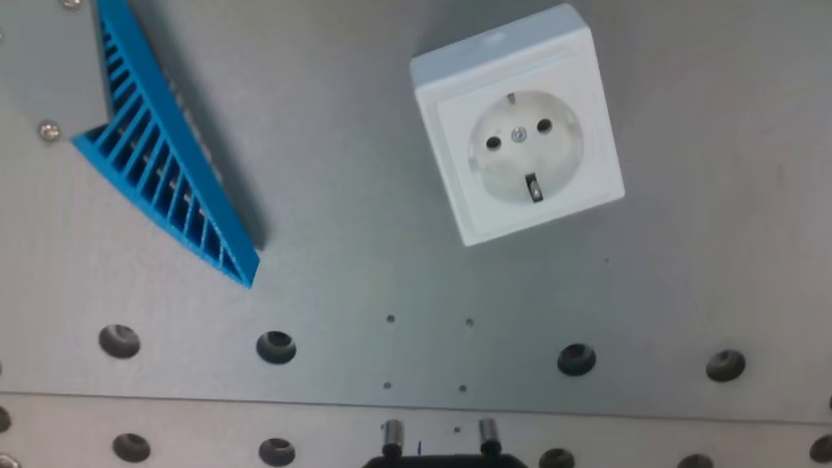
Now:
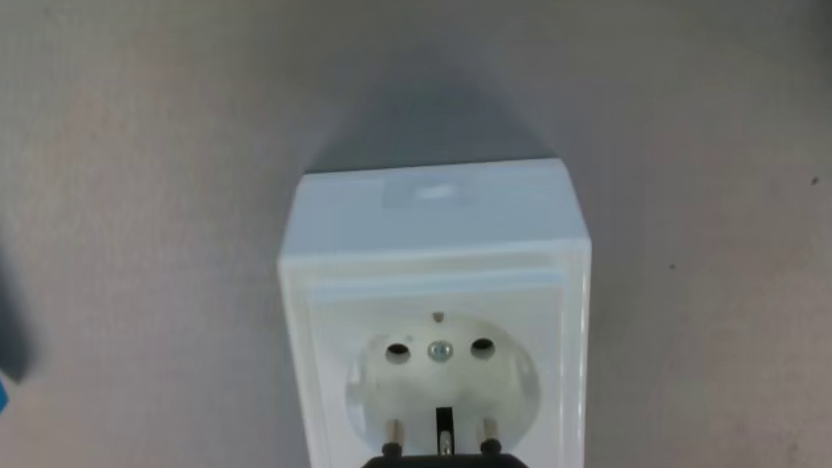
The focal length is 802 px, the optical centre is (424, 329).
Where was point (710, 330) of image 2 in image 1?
[696, 98]
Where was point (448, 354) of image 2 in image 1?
[524, 136]
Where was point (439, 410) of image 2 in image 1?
[526, 175]
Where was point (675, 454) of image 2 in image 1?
[698, 198]
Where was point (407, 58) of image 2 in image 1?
out of view
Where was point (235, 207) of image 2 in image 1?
[372, 93]
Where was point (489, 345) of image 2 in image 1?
[548, 124]
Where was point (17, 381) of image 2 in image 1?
[262, 248]
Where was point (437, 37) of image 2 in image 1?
out of view
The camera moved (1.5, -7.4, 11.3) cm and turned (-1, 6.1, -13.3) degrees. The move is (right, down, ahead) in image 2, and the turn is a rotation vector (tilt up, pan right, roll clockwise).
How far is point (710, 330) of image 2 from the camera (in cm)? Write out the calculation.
In image 1: (696, 98)
Lens distortion: small
Without the rotation = (696, 98) rotated by (1, -6.1, 13.3) degrees = (651, 148)
Shift in y = 148 - 330 = -182 px
Pixels from centre = 148 - 329 = -181 px
Depth = (focal length · move down - pixels from centre · move ahead) / shift = (802 · (-7.4) - (-181) · 11.3) / (-182) = (-5934.8 - (-2045.3)) / (-182) = -3889.5 / (-182) = 21.4 cm
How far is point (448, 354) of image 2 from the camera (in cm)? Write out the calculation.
In image 1: (524, 136)
Lens distortion: small
Without the rotation = (524, 136) rotated by (1, -6.1, 13.3) degrees = (482, 142)
Shift in y = 142 - 354 = -212 px
Pixels from centre = 142 - 329 = -187 px
Depth = (focal length · move down - pixels from centre · move ahead) / shift = (802 · (-7.4) - (-187) · 11.3) / (-212) = (-5934.8 - (-2113.1)) / (-212) = -3821.7 / (-212) = 18.0 cm
